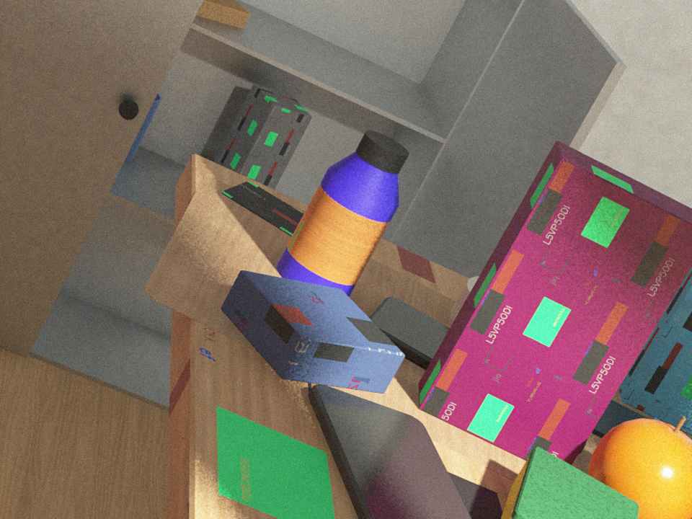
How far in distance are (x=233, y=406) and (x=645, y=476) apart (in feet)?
0.786

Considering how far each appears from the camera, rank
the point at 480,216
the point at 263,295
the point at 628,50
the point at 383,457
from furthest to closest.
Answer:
the point at 628,50
the point at 480,216
the point at 263,295
the point at 383,457

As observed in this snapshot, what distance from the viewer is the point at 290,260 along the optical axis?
1.219 meters

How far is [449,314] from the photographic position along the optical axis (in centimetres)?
131.5

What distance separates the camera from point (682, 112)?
4046 mm

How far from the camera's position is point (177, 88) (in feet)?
9.945

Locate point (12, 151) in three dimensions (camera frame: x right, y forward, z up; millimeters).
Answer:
(-462, 2758, 149)

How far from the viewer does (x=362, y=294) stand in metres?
1.267

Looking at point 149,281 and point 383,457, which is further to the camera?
point 149,281

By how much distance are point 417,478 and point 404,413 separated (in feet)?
0.254

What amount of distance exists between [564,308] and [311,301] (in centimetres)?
14.3

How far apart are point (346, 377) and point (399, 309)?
150 millimetres

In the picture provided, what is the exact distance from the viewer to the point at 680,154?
160.70 inches

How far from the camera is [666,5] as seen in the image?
3953 mm

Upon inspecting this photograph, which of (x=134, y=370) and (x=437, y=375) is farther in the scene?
(x=134, y=370)

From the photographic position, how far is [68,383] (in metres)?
2.878

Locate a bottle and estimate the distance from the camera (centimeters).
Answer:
(347, 216), 119.9 centimeters

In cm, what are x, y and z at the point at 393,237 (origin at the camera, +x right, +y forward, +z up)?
(6.9, 288.6, 3.2)
